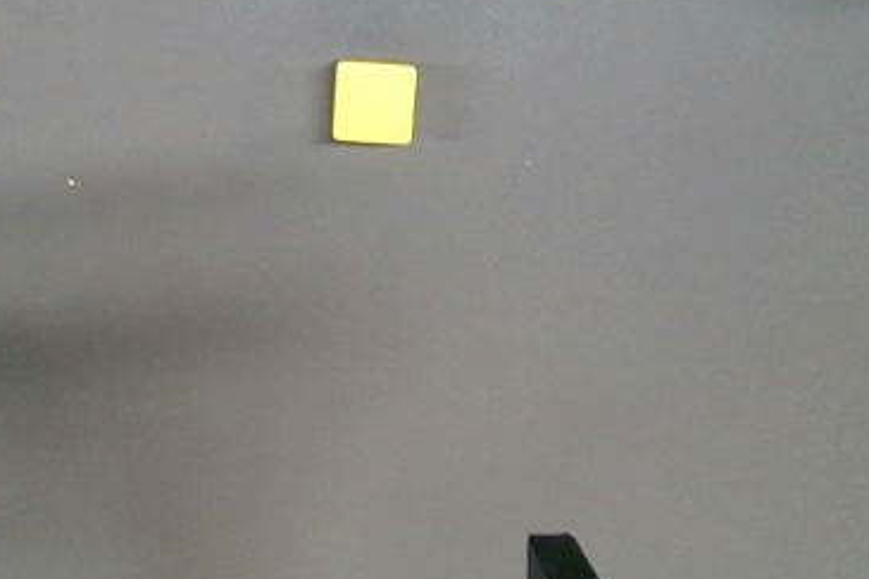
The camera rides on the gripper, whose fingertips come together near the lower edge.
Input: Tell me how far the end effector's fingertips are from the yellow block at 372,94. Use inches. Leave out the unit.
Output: 17.0
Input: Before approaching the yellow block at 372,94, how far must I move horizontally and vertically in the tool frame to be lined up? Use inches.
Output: right: 1.9, up: 3.5
